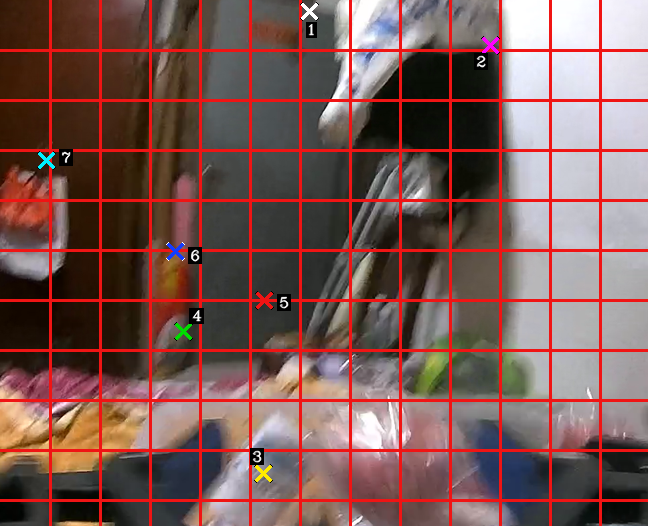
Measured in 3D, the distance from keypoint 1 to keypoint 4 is 1.79 metres.
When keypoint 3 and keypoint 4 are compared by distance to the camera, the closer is keypoint 3.
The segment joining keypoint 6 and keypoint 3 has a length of 2.35 metres.
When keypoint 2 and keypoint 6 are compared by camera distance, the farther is keypoint 6.
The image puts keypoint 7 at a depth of 1.93 metres.
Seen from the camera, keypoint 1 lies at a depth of 2.42 metres.
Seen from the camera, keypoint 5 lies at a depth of 2.61 metres.
